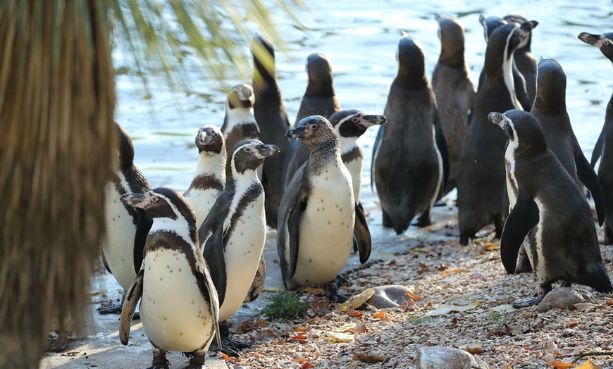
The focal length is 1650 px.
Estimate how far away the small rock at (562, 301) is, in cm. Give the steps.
Endpoints: (538, 305), (594, 300)
Real span ≈ 30.2 cm
Span in the image = √((594 − 538)² + (305 − 300)²) = 56 px
Depth = focal length × real span / span in the image = 1650 × 30.2 / 56 = 889.8 cm
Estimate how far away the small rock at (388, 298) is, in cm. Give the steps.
Endpoints: (366, 301), (410, 298)
Real span ≈ 28.8 cm
Span in the image = √((410 − 366)² + (301 − 298)²) = 44 px
Depth = focal length × real span / span in the image = 1650 × 28.8 / 44 = 1080.0 cm
